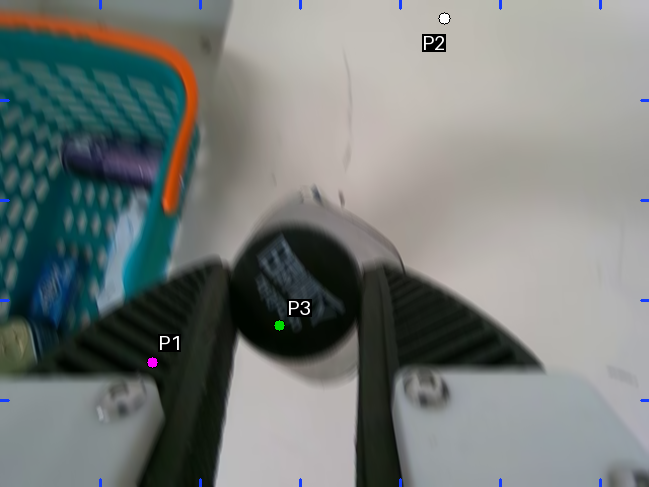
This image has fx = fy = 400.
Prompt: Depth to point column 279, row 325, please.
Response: 11.5 centimetres

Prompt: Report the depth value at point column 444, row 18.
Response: 34.6 centimetres

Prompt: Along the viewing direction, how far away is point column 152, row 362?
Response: 8.4 centimetres

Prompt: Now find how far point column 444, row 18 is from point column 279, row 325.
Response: 33.9 centimetres

